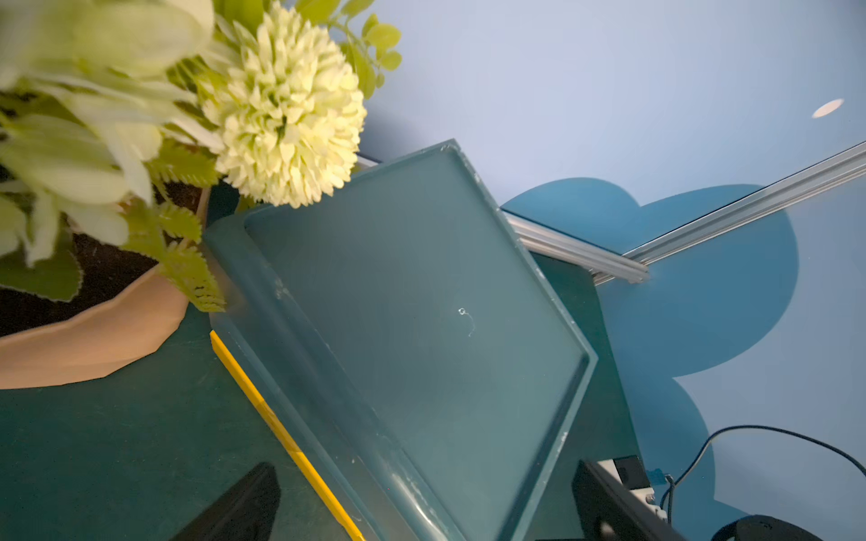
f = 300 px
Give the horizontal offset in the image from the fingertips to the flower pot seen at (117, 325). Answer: Left 0.164 meters
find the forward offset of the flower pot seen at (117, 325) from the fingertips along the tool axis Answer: 0.068 meters
